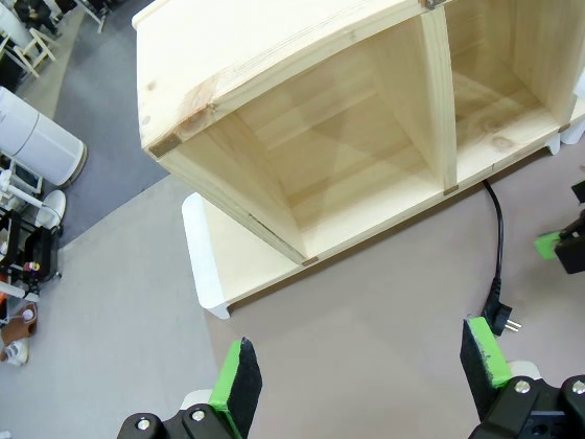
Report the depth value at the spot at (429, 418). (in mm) Estimated at 383mm.
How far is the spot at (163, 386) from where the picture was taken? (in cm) 141.2cm from the camera.
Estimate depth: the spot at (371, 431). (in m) About 0.403m from the camera.
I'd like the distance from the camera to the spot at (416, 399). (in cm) 39.9cm.
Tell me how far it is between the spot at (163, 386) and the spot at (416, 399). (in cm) That's roughly 131.5cm.
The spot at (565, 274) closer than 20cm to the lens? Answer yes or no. No.
